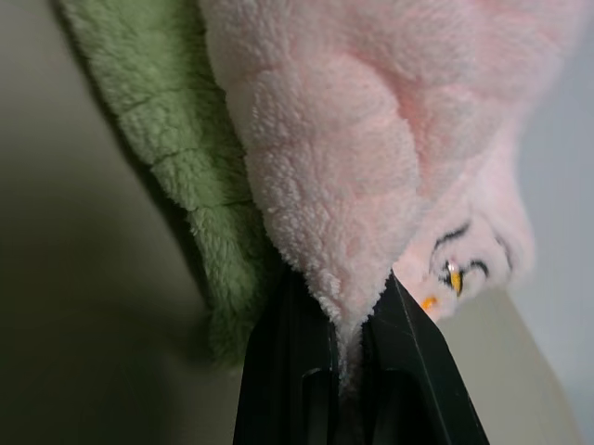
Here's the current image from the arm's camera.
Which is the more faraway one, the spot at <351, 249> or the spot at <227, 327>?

the spot at <227, 327>

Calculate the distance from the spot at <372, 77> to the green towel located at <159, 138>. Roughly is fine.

0.04 m

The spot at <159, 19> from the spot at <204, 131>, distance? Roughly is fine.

0.02 m

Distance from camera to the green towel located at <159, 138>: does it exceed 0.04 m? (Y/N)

Y

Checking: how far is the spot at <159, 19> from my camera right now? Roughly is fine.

0.07 m

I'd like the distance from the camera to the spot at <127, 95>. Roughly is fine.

0.07 m

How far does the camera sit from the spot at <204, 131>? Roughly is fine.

0.08 m

